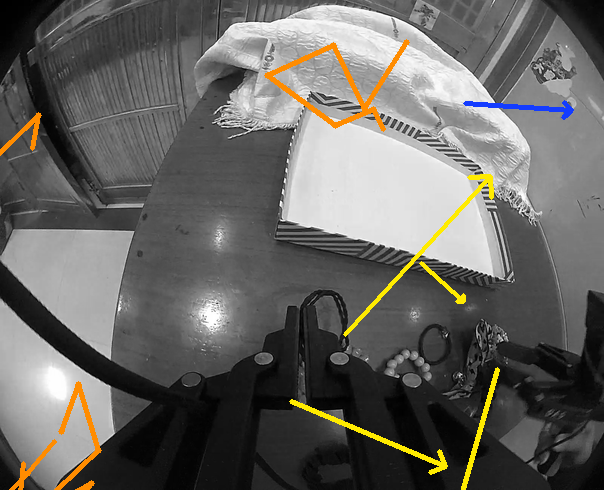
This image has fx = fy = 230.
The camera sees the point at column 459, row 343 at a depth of 0.210 m.
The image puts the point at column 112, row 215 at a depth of 0.976 m.
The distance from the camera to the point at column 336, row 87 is 0.312 m.
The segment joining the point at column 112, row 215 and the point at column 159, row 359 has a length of 1.300 m.
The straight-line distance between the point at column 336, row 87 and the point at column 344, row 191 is 0.216 m.
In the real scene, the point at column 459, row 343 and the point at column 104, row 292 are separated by 1.310 m, point to point.
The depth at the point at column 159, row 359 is 0.153 m.
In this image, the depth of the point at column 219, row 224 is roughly 0.212 m.
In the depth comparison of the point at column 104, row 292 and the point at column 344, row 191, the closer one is the point at column 344, row 191.
